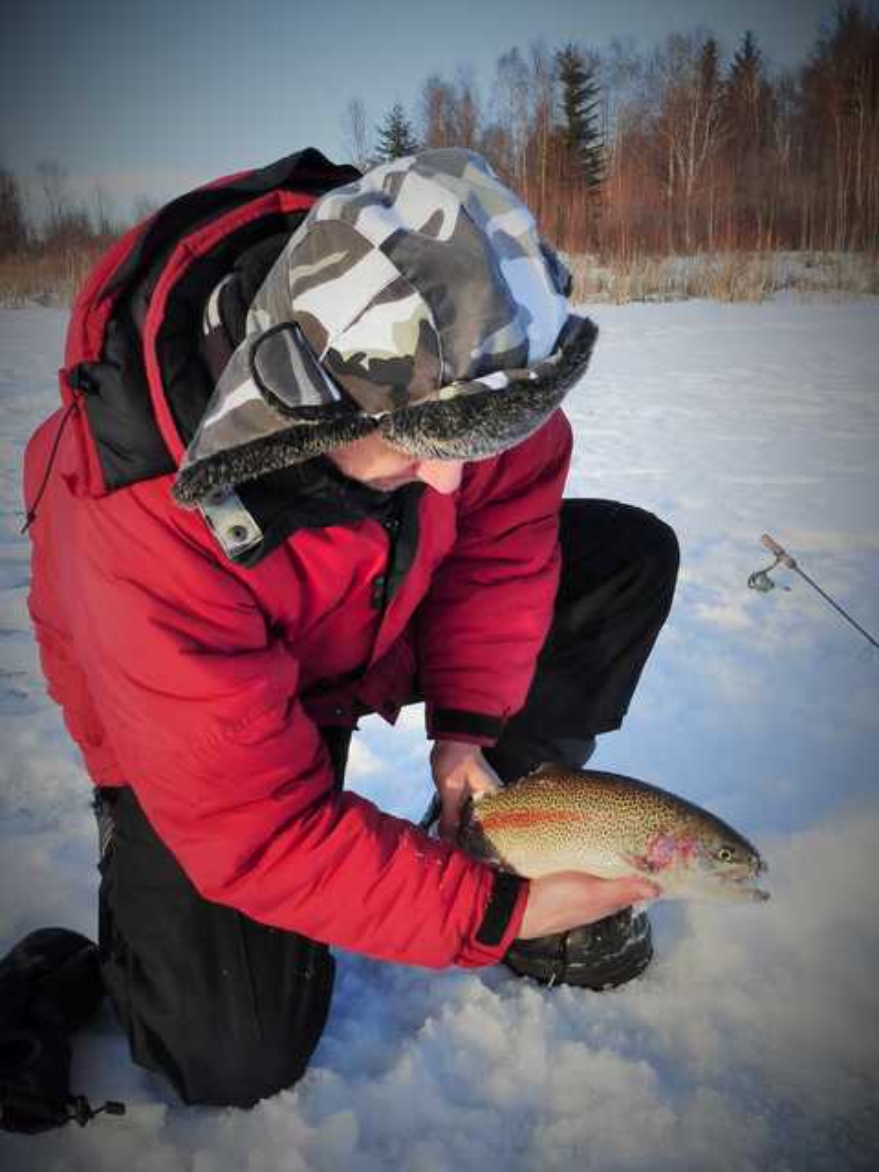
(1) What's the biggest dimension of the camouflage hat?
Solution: 0.305 m
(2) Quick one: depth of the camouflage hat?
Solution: 0.563 m
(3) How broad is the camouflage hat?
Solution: 0.205 m
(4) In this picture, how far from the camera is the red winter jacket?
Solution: 0.734 m
